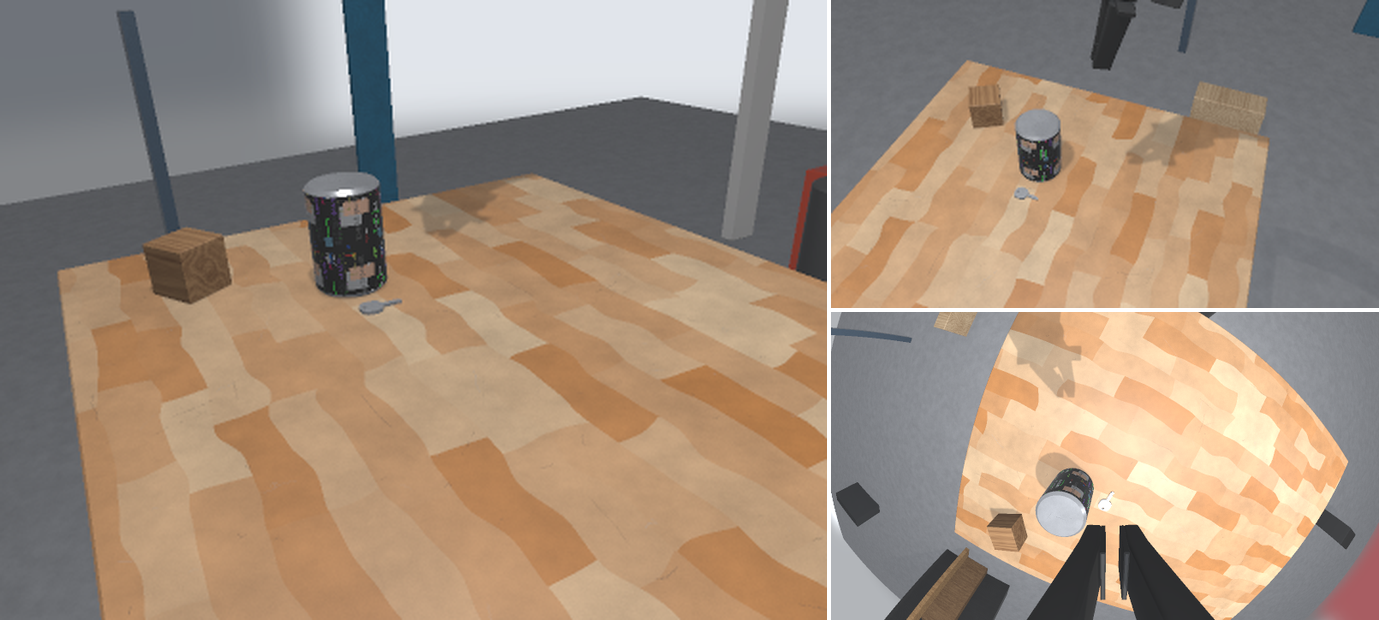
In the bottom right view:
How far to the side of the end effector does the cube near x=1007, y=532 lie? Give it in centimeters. Left by 18.5 centimeters
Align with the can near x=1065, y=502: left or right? Left
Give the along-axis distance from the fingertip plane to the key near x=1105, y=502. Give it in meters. 0.291 meters
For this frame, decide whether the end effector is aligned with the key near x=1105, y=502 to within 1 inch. No
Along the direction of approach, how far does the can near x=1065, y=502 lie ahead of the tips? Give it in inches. 7.1 inches
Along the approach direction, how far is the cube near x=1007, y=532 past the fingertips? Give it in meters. 0.255 meters
